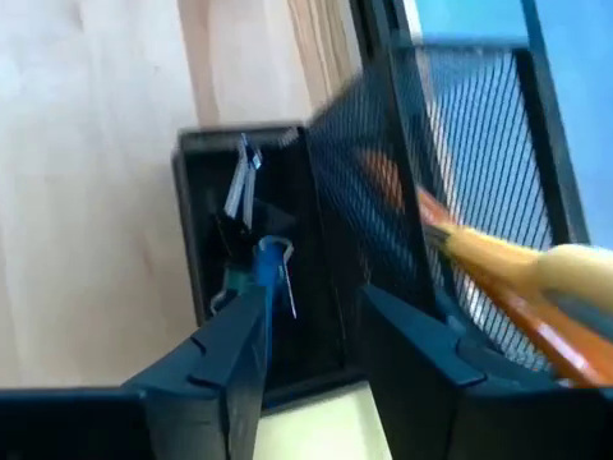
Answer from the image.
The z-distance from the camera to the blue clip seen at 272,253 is seventeen centimetres.
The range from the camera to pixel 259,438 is nineteen centimetres.
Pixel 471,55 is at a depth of thirteen centimetres.
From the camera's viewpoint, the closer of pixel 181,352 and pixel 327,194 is pixel 181,352.
